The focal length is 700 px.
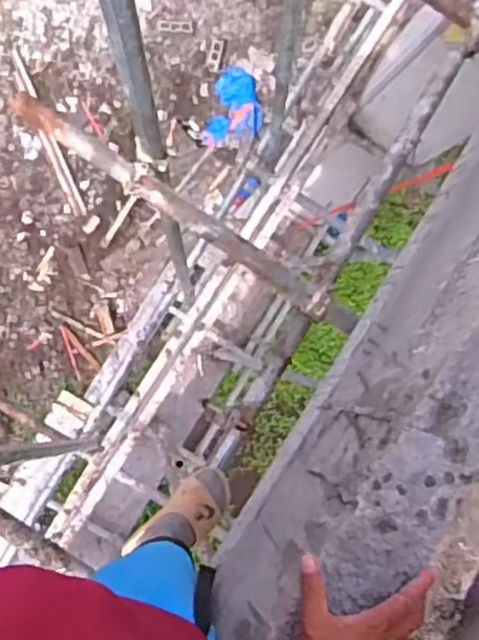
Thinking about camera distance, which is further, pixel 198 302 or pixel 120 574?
pixel 198 302

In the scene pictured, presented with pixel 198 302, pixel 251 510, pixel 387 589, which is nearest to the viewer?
pixel 387 589

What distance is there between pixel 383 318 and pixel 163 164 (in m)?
0.653

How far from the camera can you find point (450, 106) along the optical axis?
2.757 metres

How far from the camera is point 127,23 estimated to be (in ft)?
3.154

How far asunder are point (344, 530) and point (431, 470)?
0.108 meters

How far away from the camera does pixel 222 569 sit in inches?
36.69

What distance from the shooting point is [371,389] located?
852 millimetres

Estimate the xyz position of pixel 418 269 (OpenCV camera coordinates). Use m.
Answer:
(0.241, -0.067, 0.967)

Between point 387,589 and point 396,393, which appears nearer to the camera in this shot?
point 387,589

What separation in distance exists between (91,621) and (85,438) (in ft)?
7.955

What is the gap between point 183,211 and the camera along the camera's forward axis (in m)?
1.445

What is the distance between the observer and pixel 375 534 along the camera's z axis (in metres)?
0.697

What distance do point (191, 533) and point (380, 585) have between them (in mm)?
789

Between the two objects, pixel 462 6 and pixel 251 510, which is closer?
pixel 251 510

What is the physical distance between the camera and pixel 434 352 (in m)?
0.755

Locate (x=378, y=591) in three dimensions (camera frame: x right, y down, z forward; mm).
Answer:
(140, 273, 694)

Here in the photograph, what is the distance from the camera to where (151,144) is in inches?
52.63

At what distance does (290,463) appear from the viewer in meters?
0.980

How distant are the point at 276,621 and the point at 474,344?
34.5 centimetres

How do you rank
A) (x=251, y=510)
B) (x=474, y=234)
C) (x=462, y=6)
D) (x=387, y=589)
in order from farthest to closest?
(x=462, y=6)
(x=251, y=510)
(x=474, y=234)
(x=387, y=589)

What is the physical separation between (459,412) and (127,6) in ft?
2.177

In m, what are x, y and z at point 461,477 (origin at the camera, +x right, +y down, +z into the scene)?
(0.226, 0.161, 0.715)
